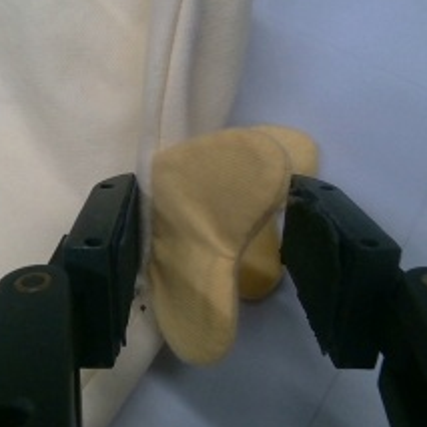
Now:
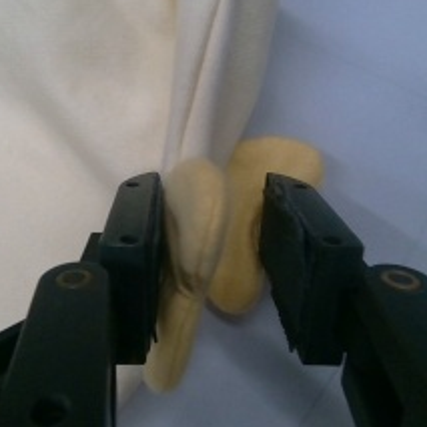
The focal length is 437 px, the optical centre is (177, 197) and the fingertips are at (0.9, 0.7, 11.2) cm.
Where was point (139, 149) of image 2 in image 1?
[118, 145]
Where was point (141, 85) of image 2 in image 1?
[124, 76]
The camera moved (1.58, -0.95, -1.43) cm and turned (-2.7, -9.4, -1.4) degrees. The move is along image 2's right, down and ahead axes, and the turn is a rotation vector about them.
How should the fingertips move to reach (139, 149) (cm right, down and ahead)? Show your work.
Match in image 1: (118, 145)
Lens distortion: small
Without the rotation = (118, 145) rotated by (2.7, 9.4, 1.4) degrees = (191, 124)
Parallax in x = 191 − 139 = 52 px
Pixels from centre = 191 − 177 = 14 px
Depth = (focal length × move right − pixels from centre × move ahead) / parallax = (437 × 1.58 − 14 × (-1.43)) / 52 = (690.46 − (-20.02)) / 52 = 710.48 / 52 = 13.7 cm
Right of the camera = (x − centre x) × depth / focal length = (139 − 177) × 13.7 / 437 = -1.2 cm
Down from the camera = (y − centre y) × depth / focal length = (149 − 197) × 13.7 / 437 = -1.5 cm
From the fingertips = (right, down, depth) − fingertips = (-1.2, -1.5, 13.7) − (0.9, 0.7, 11.2) = (-2.1, -2.2, 2.5) cm
Between the fingers? no
